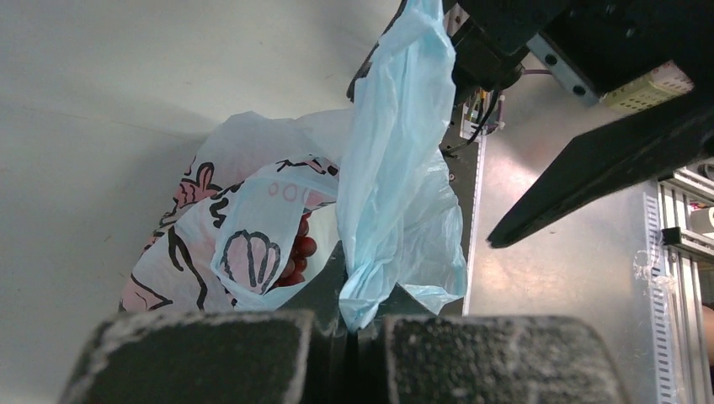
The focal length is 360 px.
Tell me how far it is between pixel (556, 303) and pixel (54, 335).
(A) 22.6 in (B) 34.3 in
A

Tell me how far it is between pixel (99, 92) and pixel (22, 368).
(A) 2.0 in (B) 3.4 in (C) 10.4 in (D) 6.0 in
C

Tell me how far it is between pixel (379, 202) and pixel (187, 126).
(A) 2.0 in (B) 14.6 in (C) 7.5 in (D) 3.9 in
B

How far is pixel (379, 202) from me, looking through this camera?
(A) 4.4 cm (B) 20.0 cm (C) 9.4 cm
C

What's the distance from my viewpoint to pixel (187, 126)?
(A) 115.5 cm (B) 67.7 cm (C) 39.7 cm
C

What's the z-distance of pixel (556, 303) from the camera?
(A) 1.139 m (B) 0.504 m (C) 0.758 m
B

